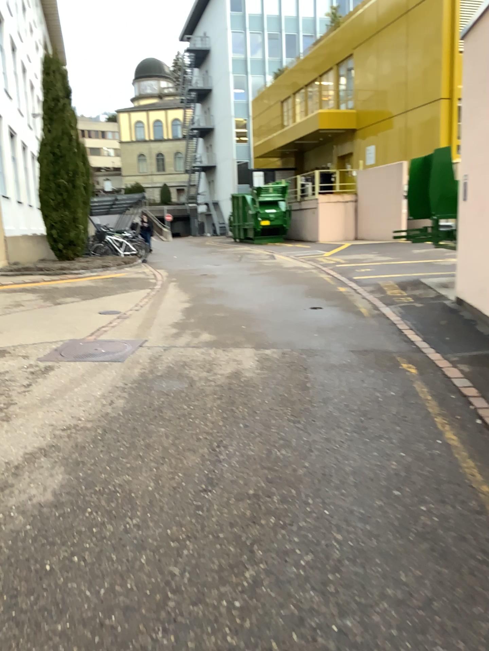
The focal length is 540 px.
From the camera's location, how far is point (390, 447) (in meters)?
3.14

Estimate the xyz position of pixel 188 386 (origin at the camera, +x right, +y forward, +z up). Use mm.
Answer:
(-430, 4195, -534)

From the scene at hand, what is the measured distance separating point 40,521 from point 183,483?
693 millimetres

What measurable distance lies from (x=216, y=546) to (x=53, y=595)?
0.65 m

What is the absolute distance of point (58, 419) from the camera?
359 centimetres

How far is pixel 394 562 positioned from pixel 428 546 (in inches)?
7.6

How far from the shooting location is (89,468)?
9.60ft

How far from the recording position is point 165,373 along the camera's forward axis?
14.8 ft

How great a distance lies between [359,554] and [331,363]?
8.58ft

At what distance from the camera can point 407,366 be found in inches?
182

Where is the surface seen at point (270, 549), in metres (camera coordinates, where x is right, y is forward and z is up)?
(0.11, 2.23, -0.96)

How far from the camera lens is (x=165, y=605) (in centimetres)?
192

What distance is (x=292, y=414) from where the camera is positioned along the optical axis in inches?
144

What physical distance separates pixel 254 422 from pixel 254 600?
161cm

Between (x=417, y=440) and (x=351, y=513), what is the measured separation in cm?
96

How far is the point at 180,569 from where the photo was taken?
2.10 m

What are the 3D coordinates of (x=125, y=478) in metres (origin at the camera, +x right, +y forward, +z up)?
(-0.62, 2.81, -0.84)

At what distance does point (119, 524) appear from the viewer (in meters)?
2.41
